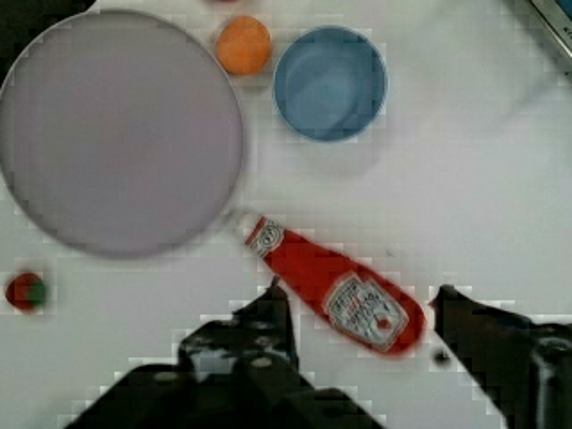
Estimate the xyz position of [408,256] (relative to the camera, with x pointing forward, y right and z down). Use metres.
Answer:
(0.579, 0.126, 0.043)

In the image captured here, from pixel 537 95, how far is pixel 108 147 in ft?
1.48

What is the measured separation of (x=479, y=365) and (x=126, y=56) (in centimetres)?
47.2

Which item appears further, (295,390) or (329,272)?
(329,272)

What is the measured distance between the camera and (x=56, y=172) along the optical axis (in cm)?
53.5

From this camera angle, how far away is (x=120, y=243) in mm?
548

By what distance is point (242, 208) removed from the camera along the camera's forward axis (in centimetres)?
56.8

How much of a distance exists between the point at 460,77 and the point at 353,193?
16.8 cm

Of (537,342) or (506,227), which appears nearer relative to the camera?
(537,342)

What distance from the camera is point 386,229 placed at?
578 millimetres

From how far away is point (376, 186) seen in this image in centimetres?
58.0

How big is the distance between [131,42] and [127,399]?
1.617 feet

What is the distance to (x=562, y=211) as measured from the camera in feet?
1.95

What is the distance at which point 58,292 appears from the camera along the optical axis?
552mm

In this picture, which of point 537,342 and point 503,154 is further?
point 503,154

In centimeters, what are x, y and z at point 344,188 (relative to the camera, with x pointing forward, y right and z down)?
(57.7, 6.0, -2.7)

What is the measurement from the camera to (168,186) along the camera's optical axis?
55.7 centimetres

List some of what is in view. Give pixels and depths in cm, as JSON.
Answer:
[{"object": "white worktop", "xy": [497, 195], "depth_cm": 58.9}]
